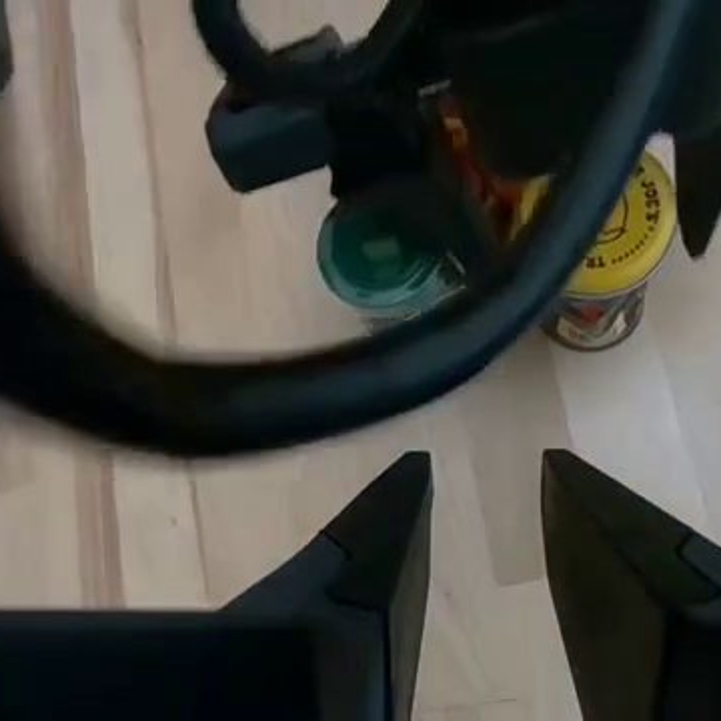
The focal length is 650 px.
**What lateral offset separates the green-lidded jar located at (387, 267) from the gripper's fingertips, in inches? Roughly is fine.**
Should be 1 inch left.

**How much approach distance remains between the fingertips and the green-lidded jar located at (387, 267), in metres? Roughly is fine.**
Roughly 0.11 metres.

